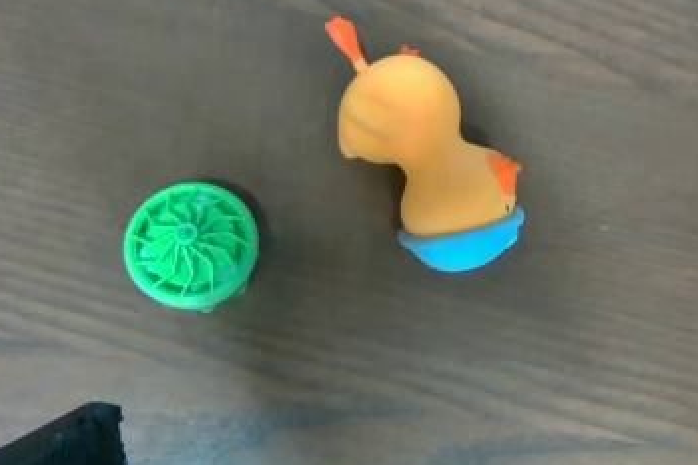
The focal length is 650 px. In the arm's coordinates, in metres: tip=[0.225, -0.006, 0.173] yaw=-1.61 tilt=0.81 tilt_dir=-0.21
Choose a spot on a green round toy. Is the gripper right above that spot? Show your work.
Green round toy: pixel (192, 242)
Going straight down, the gripper lands at: (337, 437)
Error right in the picture ≈ -0.063 m
Error up in the picture ≈ 0.071 m
Picture right, in the arm's axes = (cos(yaw), sin(yaw)) = (cos(-1.61), sin(-1.61)) = (-0.039, -0.999)
Picture up, in the arm's axes = (-sin(yaw), cos(yaw)) = (0.999, -0.039)
Move = error right × picture right + error up × picture up = -0.063 × (-0.039, -0.999) + 0.071 × (0.999, -0.039) = (0.073, 0.060) m
Target = tip + move = (0.225, -0.006) + (0.073, 0.060) = (0.298, 0.054) m
Length of the move = √(0.073² + 0.060²) = 0.094 m
Lined up (within 0.02 m)? 0.094 ≥ 0.02, so no
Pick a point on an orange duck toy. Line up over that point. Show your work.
Orange duck toy: pixel (401, 106)
Going straight down, the gripper lands at: (337, 437)
Error right in the picture ≈ 0.015 m
Error up in the picture ≈ 0.129 m
Picture right, in the arm's axes = (cos(yaw), sin(yaw)) = (cos(-1.61), sin(-1.61)) = (-0.039, -0.999)
Picture up, in the arm's axes = (-sin(yaw), cos(yaw)) = (0.999, -0.039)
Move = error right × picture right + error up × picture up = 0.015 × (-0.039, -0.999) + 0.129 × (0.999, -0.039) = (0.128, -0.020) m
Target = tip + move = (0.225, -0.006) + (0.128, -0.020) = (0.353, -0.026) m
Length of the move = √(0.128² + (-0.020)²) = 0.130 m
Lined up to begin with (within 0.02 m)? 0.130 ≥ 0.02, so no
